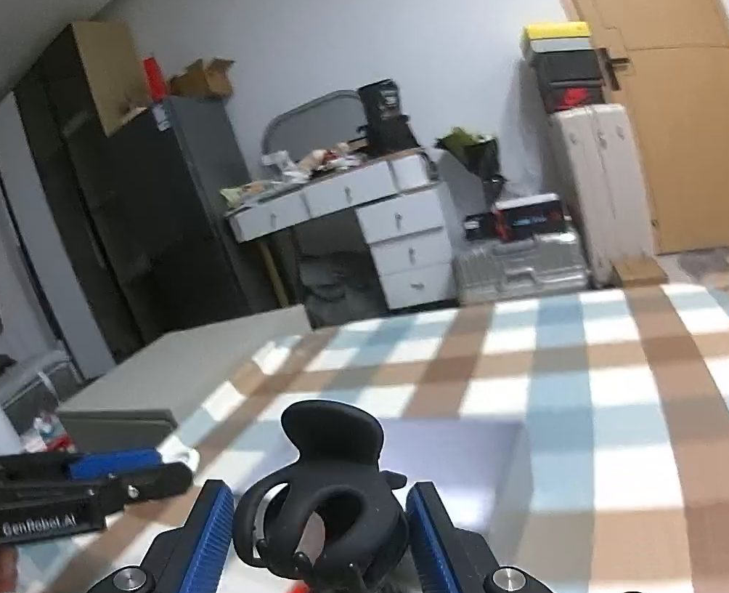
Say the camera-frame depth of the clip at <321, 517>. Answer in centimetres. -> 10.7 cm
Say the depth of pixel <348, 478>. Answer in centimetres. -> 10.8 cm
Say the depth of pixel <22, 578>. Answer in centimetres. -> 28.9 cm
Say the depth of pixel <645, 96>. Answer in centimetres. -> 166.8 cm
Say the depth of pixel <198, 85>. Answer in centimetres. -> 214.4 cm
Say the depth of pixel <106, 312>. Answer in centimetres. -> 258.4 cm
